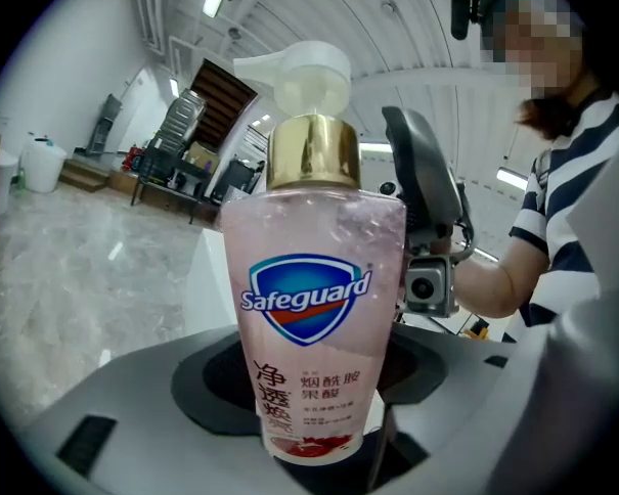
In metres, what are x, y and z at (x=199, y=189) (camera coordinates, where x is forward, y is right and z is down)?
(2.493, -2.118, -1.099)

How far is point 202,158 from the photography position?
2025mm

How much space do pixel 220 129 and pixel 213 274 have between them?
432.5 centimetres

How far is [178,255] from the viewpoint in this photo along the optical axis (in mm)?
1235

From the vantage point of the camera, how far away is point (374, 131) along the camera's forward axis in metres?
2.14

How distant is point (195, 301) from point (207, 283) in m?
0.20

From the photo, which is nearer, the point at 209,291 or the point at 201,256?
the point at 209,291

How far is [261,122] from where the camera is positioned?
282.4 centimetres

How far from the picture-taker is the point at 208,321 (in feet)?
1.51

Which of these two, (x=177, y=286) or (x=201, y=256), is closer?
(x=201, y=256)

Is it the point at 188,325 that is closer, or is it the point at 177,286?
the point at 188,325

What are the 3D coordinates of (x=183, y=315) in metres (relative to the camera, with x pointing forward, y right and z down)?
(0.759, -0.778, 0.423)

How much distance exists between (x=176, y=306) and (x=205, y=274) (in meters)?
0.56

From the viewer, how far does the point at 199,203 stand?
2309mm

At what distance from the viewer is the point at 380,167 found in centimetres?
307.7

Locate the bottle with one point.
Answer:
[313,322]

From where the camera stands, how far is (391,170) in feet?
9.59

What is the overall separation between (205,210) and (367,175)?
3.80 metres
